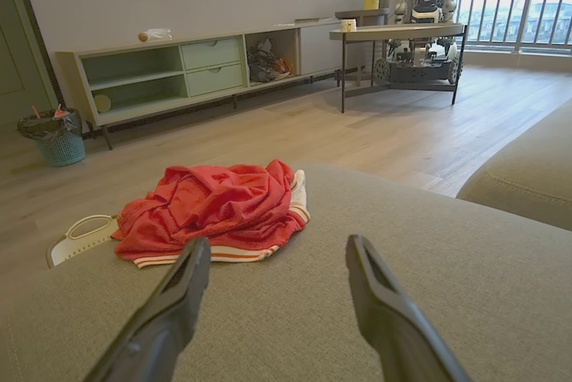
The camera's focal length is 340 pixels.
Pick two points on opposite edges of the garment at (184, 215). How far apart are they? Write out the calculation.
Actual size ~ 21.7 cm
Edges: (116, 220), (307, 208)
Size in pixels = sqrt((307 - 116)**2 + (220 - 208)**2) = 191 px
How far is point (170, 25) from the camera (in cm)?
206.1
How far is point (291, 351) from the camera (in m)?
0.237
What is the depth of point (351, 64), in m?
2.712
